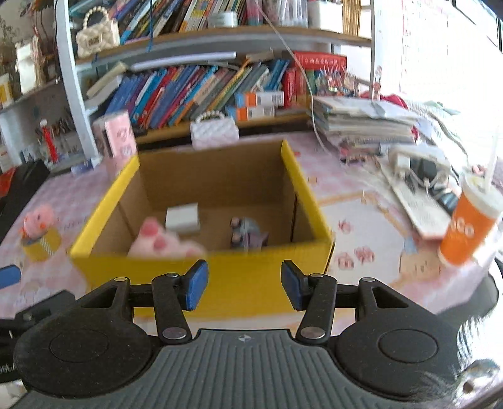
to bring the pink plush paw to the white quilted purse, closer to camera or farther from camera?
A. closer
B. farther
B.

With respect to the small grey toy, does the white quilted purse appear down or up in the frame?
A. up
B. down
A.

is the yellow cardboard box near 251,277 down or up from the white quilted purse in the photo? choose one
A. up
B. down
B.

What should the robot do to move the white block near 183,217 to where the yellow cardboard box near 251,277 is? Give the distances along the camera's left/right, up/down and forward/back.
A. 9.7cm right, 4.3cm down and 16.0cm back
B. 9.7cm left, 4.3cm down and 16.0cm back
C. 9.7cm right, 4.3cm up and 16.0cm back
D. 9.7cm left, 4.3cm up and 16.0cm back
A.

